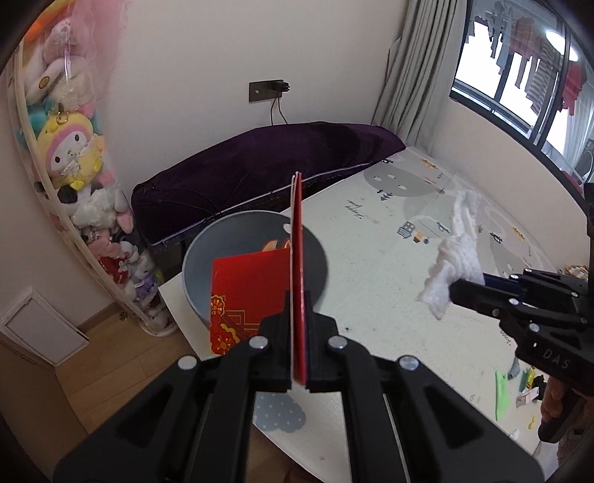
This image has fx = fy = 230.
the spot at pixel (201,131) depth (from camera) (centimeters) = 75.2
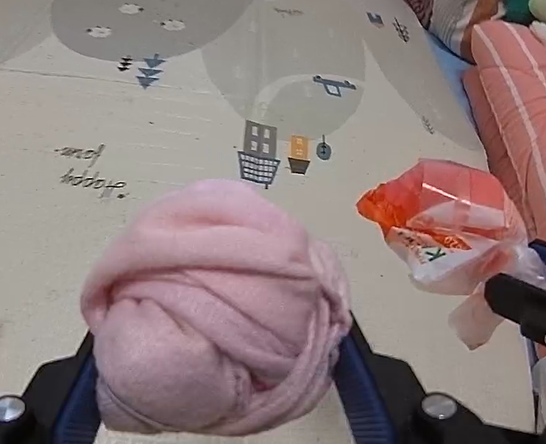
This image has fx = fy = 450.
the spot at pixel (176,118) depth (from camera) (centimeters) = 61.0
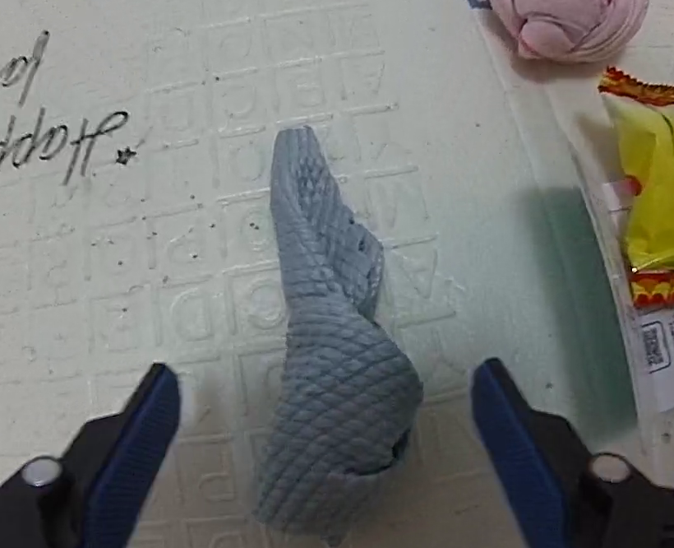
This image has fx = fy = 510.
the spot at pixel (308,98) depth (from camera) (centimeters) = 17.1
